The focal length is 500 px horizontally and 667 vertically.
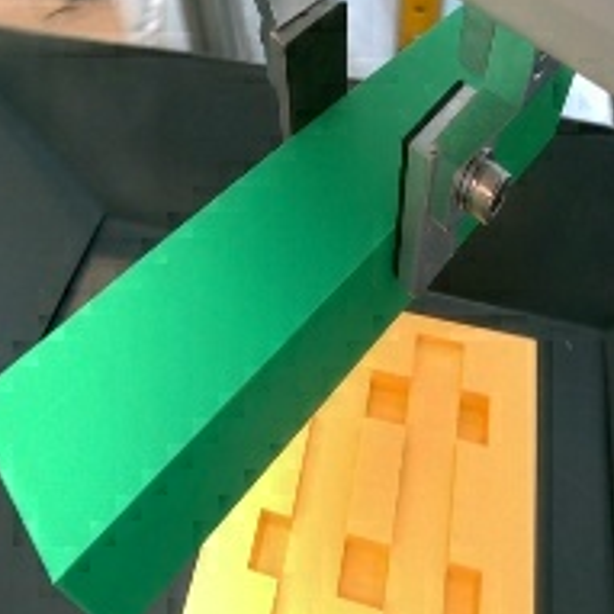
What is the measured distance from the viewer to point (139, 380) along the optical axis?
4.04 inches

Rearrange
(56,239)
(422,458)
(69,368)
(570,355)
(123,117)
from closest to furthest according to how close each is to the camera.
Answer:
(69,368)
(422,458)
(570,355)
(123,117)
(56,239)

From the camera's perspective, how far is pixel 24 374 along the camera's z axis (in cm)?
10.4

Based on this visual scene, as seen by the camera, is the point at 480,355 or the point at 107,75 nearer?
the point at 480,355

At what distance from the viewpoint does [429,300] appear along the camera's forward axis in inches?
19.63

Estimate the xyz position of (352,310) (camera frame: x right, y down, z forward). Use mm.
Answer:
(11, 1, 122)

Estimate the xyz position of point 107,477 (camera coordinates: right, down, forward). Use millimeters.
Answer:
(-36, 23, 93)

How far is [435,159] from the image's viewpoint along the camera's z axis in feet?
0.340

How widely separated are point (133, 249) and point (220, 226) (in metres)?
0.465

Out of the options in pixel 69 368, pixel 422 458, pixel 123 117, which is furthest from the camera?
pixel 123 117

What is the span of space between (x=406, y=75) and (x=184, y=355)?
3.68 inches

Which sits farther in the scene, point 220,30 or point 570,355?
point 220,30

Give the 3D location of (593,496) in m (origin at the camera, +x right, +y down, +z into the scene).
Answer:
(0.239, 0.119, 0.402)

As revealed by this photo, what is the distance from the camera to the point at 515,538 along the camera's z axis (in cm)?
34.1

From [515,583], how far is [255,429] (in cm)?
29.2

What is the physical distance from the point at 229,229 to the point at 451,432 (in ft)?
1.027

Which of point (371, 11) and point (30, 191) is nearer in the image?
point (371, 11)

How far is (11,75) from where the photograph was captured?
1.664ft

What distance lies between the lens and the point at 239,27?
0.518m

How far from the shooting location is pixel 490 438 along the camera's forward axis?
0.375 meters

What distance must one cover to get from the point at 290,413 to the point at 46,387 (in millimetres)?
52

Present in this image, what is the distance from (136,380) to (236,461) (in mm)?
25

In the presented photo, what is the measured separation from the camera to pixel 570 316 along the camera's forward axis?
0.469m
